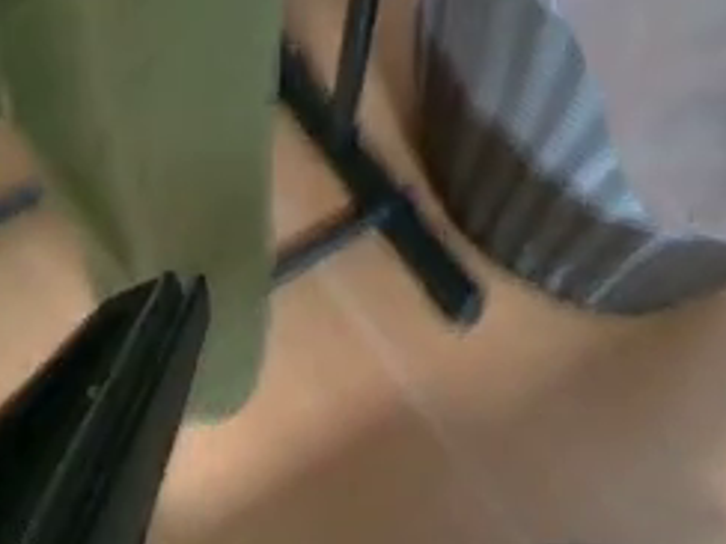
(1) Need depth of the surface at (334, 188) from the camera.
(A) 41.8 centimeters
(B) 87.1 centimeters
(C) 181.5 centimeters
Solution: B
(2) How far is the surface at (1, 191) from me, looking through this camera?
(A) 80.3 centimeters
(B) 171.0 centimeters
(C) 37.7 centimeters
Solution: A
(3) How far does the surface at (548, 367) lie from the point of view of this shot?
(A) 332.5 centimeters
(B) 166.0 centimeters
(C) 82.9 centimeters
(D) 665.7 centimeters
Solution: C
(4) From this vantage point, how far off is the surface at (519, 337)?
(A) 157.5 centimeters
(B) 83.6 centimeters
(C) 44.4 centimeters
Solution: B
